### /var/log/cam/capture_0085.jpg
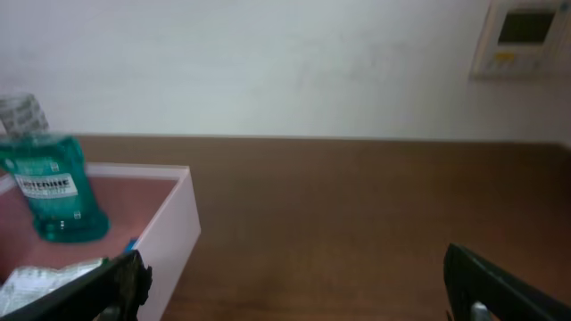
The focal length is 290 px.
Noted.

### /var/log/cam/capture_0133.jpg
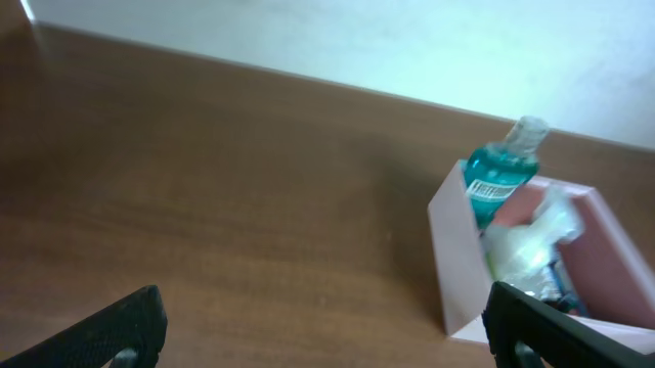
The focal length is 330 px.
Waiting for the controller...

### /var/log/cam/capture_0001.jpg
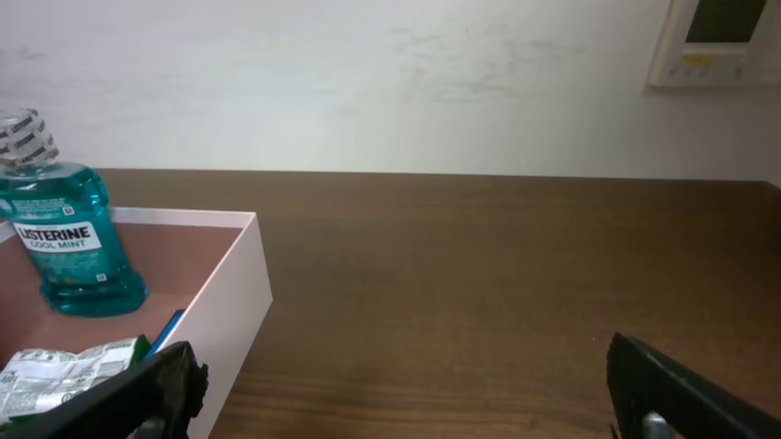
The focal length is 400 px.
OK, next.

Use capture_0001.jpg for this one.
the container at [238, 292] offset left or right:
Left 109mm.
